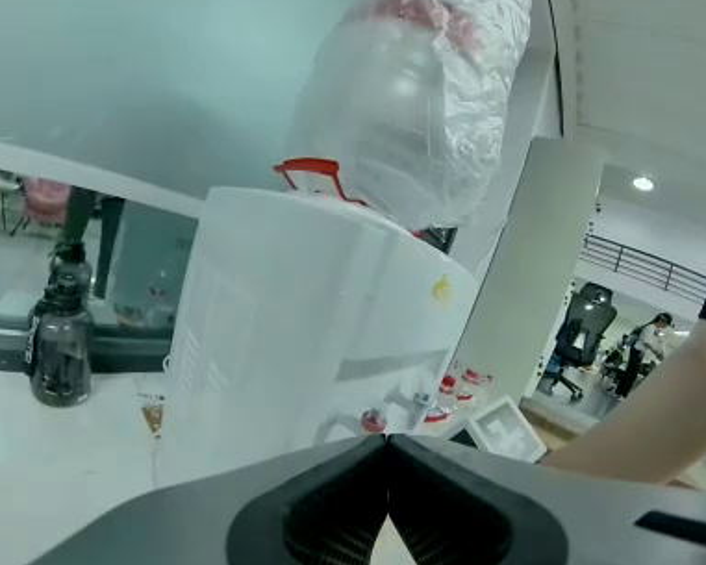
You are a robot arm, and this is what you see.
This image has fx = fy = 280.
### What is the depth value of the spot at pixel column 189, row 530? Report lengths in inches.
1.8

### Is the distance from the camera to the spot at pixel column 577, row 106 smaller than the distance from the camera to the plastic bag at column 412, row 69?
no

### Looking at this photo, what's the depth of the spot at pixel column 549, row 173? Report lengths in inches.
54.7

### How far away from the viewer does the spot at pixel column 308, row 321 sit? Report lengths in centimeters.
19.0

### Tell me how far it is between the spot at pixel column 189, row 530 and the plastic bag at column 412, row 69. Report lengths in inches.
13.6

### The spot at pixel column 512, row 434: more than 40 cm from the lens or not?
no

